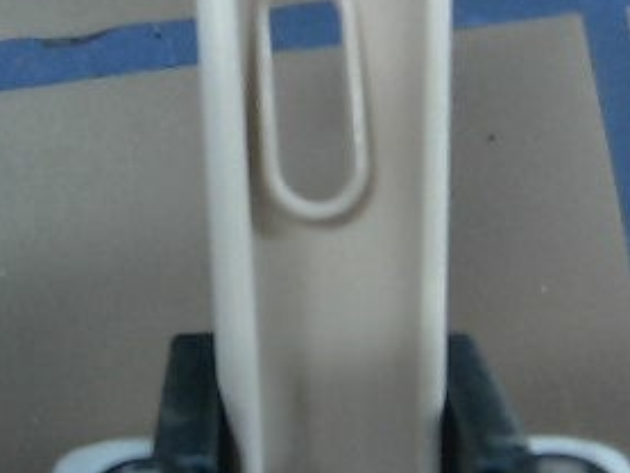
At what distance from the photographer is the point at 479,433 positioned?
13.0 cm

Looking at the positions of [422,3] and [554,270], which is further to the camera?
[554,270]

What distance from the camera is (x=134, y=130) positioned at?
8.31 inches

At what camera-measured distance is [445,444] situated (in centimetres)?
14.6

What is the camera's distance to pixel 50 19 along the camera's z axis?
0.687 ft

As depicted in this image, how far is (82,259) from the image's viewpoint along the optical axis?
20.9 centimetres

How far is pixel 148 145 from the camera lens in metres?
0.211

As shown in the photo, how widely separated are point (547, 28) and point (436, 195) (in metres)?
0.094

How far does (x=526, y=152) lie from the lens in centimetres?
22.1

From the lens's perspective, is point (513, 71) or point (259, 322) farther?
point (513, 71)

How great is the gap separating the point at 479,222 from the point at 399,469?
78mm

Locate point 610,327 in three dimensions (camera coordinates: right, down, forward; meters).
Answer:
(0.060, 0.018, 0.222)

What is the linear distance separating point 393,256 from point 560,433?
0.291 feet

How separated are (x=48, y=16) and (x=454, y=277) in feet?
0.321

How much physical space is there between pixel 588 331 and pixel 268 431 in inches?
3.50

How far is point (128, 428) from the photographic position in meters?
0.210

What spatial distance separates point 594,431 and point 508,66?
7.6cm

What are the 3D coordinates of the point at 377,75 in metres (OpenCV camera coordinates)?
(0.009, -0.022, 0.146)

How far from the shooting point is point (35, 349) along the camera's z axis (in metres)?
0.208

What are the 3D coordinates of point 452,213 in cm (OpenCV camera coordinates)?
(2.8, -0.5, 21.9)

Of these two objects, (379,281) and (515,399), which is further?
(515,399)
